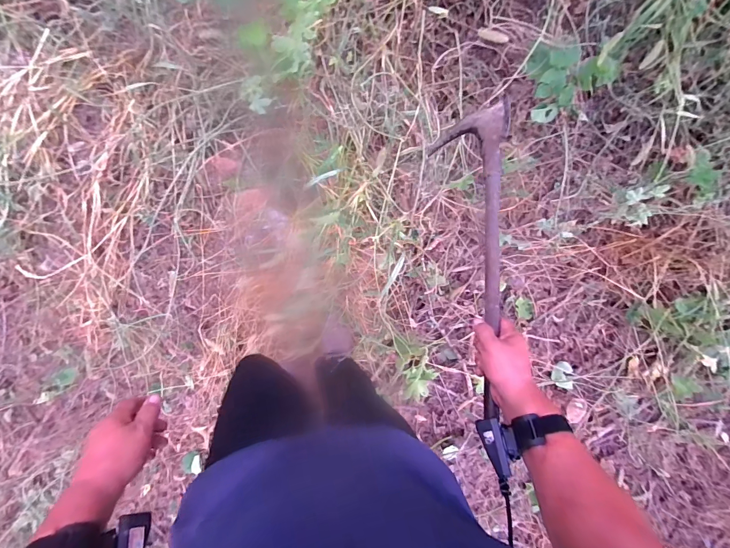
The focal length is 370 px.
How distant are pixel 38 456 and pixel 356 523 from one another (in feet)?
4.843

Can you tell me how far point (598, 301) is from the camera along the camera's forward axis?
137.0cm

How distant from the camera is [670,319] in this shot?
1.201 meters

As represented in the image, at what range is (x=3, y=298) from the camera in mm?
1138

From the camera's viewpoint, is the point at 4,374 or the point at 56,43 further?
the point at 4,374

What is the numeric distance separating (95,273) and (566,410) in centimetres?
156.6

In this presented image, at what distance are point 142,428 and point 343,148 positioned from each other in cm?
73.3

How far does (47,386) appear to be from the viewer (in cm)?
118.5

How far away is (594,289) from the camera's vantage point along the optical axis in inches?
53.12

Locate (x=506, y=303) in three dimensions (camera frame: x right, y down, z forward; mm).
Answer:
(516, 106, 1357)

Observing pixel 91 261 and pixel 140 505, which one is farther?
pixel 140 505

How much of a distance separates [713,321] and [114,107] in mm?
1828

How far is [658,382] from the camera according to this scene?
129.1 centimetres

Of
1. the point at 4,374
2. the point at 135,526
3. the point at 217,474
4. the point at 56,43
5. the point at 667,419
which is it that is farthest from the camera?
the point at 667,419

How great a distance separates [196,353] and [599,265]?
4.568ft

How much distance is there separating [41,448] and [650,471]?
2.145 m

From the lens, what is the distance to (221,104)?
1042 mm

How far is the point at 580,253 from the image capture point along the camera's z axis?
50.93 inches

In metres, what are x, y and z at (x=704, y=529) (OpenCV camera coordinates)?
(1.243, 0.932, 1.366)

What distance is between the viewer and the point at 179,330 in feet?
3.751

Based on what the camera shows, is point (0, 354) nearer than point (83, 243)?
No

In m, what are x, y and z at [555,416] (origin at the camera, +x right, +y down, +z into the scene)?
(0.230, 0.172, 0.450)

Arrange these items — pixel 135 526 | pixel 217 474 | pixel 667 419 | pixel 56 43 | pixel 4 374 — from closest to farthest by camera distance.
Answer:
1. pixel 135 526
2. pixel 217 474
3. pixel 56 43
4. pixel 4 374
5. pixel 667 419
